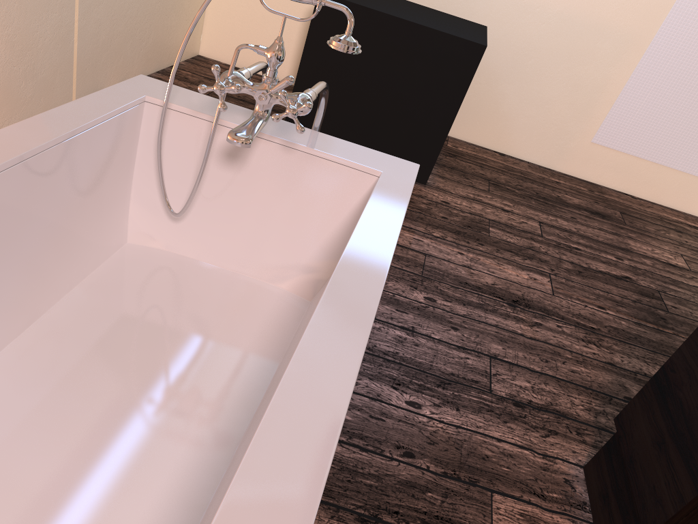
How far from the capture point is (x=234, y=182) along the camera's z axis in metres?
1.57

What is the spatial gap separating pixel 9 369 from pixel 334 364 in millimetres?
712

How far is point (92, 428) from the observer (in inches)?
43.6

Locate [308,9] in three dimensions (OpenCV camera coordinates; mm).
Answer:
(-274, -1867, 4085)

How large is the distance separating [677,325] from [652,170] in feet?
5.99

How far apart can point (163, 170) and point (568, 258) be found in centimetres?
221

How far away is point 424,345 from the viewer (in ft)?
6.96

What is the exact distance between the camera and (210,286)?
1557 millimetres

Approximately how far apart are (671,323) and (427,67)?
1706 millimetres

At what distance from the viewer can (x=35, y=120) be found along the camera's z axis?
1232 millimetres

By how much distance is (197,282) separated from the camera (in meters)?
1.56

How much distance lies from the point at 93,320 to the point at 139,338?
0.11 m

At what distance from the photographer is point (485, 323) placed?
2352mm

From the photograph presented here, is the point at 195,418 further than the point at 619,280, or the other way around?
the point at 619,280

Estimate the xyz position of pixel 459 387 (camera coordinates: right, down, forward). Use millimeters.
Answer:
(361, 333, 1981)

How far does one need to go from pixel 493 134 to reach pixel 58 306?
11.7ft

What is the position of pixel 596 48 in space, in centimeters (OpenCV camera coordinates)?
(159, -152, 387)

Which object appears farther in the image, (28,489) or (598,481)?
(598,481)

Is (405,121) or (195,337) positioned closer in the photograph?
(195,337)

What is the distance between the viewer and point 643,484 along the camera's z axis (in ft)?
4.80

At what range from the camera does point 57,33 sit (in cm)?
271

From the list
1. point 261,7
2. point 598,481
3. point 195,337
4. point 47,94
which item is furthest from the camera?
point 261,7

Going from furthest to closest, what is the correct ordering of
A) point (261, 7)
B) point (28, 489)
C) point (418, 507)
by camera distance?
point (261, 7) > point (418, 507) > point (28, 489)
